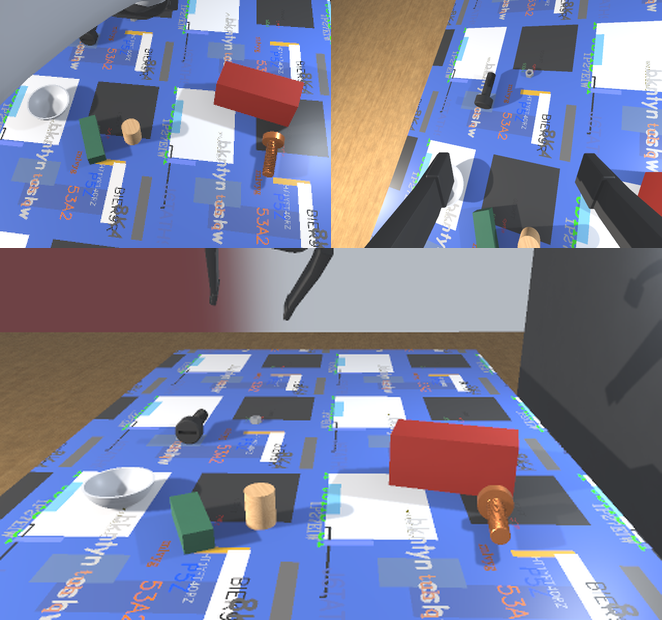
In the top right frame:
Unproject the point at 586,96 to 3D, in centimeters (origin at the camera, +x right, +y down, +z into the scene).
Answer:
(17.5, -5.4, 30.7)

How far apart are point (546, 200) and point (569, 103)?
0.615 ft

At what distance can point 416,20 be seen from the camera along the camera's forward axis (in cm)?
164.8

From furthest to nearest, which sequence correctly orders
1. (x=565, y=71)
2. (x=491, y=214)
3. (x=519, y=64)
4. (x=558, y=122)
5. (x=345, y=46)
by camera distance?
(x=345, y=46)
(x=519, y=64)
(x=565, y=71)
(x=558, y=122)
(x=491, y=214)

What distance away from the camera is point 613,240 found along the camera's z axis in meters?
0.238

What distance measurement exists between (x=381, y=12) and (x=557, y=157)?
100.02 inches

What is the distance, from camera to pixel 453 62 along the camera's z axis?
1.368 ft

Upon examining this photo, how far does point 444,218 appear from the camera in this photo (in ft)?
1.018

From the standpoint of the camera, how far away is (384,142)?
130.2 cm

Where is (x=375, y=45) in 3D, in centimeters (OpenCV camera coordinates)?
(-130.6, -84.7, 170.2)

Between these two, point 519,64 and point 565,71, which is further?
point 519,64

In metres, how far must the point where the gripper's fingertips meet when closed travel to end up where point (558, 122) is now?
0.241

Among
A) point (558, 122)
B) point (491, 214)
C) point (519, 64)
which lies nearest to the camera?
point (491, 214)

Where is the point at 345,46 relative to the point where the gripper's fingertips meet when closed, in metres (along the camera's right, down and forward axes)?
(-1.780, -0.940, 1.752)

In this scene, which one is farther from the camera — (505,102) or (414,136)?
(414,136)

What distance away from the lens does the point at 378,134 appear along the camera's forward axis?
4.401ft

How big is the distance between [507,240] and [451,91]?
0.335m

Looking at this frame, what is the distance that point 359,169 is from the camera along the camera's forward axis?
1288mm

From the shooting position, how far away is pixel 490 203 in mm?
296

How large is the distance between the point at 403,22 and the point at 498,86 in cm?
193.9

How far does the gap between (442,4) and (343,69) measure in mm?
1302

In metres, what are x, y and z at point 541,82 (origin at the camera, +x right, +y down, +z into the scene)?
(0.097, -0.090, 0.339)

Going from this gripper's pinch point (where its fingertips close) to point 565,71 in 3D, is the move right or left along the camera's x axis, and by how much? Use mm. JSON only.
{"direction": "right", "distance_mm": 133}

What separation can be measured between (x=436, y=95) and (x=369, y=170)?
4.253ft

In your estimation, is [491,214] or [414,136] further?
[414,136]

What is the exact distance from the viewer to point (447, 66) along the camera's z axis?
419 mm

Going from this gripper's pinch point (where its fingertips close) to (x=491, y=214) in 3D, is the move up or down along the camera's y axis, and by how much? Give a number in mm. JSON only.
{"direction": "down", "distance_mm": 134}
